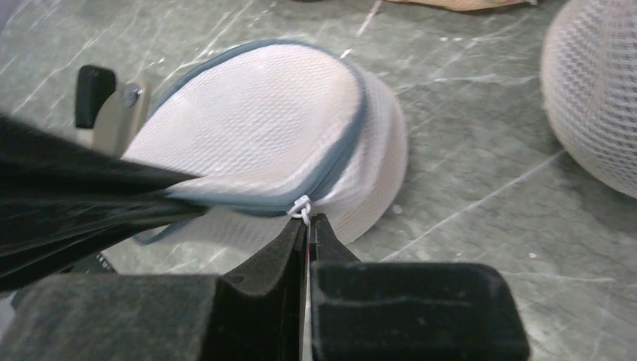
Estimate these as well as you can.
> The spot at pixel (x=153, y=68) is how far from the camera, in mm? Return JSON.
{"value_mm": 369}
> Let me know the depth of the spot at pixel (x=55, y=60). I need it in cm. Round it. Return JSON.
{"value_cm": 43}
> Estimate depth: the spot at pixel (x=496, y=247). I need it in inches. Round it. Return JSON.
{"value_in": 9}
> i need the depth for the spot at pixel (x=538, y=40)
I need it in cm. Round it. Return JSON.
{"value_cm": 24}
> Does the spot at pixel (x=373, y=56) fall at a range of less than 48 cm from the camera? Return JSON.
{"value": true}
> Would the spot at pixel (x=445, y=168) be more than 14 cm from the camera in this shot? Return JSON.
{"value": true}
